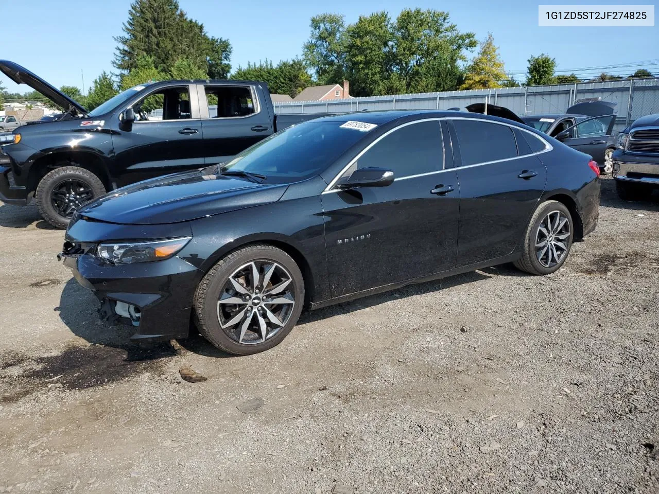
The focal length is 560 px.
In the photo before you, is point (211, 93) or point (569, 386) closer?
point (569, 386)

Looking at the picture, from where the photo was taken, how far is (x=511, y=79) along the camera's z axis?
67625 mm

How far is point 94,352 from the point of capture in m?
3.96

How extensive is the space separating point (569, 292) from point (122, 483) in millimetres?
4117

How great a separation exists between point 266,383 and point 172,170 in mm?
5466

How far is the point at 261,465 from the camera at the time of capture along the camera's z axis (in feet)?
8.88

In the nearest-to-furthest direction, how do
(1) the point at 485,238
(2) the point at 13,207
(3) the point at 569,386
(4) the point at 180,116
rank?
(3) the point at 569,386 < (1) the point at 485,238 < (4) the point at 180,116 < (2) the point at 13,207

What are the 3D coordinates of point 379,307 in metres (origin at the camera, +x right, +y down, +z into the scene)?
(0.43, 0.53, 4.79)

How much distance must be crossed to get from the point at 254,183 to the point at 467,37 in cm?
7983

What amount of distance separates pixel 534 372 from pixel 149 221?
2675 millimetres

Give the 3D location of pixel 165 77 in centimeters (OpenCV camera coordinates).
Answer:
(-1791, -1848, 6072)

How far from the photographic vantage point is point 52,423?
3066mm

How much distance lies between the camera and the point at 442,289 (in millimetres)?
5250

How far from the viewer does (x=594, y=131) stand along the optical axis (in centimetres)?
1242

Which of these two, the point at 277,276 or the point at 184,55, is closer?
the point at 277,276

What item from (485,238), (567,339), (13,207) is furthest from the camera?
(13,207)

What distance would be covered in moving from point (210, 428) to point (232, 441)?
183mm

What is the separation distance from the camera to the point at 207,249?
3553 millimetres

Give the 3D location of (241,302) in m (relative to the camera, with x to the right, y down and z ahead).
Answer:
(-0.59, 0.37, 3.72)

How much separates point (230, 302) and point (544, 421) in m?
2.03

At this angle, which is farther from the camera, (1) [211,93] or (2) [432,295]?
(1) [211,93]

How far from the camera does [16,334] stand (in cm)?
431

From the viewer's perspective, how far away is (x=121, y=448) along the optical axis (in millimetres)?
2848
